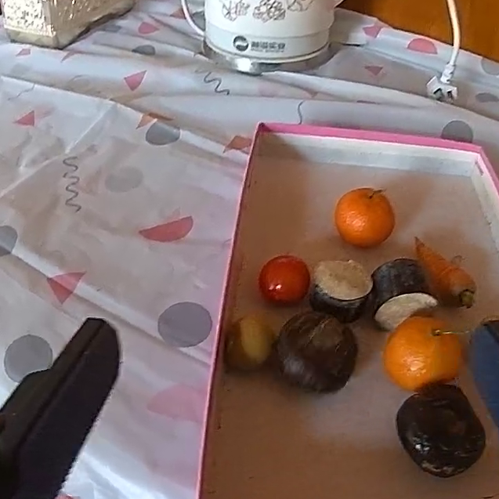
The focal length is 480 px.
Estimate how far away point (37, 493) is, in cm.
6.1
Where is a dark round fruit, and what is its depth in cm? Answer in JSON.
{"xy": [314, 349], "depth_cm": 22.8}
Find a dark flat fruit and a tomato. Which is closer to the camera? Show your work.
Dark flat fruit: pixel (440, 428), depth ≈ 19.0 cm
Tomato: pixel (283, 279), depth ≈ 26.5 cm
Comparison: 19.0 < 26.5
Answer: dark flat fruit
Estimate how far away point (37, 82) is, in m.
0.470
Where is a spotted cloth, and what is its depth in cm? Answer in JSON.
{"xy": [23, 175], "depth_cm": 35.0}
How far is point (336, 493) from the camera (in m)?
0.190
